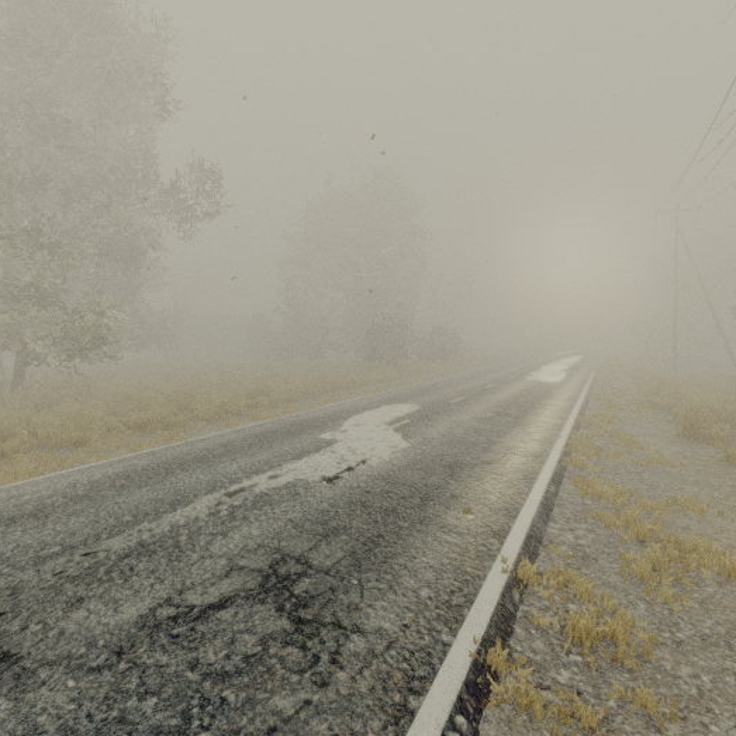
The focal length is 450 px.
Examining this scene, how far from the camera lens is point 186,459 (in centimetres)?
829

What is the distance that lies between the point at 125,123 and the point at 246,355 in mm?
27507

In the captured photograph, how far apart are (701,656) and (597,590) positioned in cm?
97

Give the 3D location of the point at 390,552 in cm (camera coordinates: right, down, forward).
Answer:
(23, 193, 494)

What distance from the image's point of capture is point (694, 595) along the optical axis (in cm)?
465

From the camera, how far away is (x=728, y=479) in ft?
27.2

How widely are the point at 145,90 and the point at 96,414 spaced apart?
716 inches

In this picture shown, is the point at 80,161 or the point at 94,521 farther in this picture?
the point at 80,161

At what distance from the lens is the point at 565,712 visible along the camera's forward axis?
3113mm

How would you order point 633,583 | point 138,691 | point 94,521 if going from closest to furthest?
point 138,691, point 633,583, point 94,521

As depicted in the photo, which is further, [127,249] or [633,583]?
[127,249]

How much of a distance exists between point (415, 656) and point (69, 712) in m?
2.24

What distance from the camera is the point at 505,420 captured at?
12344 mm

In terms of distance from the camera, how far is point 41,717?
2.77 metres

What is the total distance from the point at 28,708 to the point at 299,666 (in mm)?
1636

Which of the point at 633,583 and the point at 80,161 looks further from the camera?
the point at 80,161

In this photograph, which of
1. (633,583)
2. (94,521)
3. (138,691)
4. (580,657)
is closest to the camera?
(138,691)

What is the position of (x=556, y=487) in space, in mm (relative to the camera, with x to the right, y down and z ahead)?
(3002, 1882, 7485)

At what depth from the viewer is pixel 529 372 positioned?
1080 inches

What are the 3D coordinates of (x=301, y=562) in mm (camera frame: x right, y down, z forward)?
(-671, 1921, 4640)

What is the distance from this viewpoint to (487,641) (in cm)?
373
